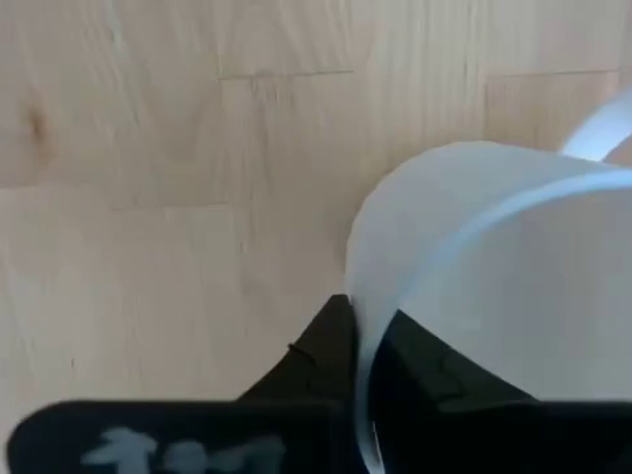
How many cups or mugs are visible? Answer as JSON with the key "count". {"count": 1}
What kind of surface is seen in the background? A light wooden surface
i need the depth for the surface at 171,296
[m] ~0.175 metres
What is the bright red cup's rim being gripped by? The cup is white, not red; black gripper fingers hold it
Is the surface at 529,124 nearer the camera than the white handled mug at pixel 549,290, or is it the reverse? the white handled mug at pixel 549,290
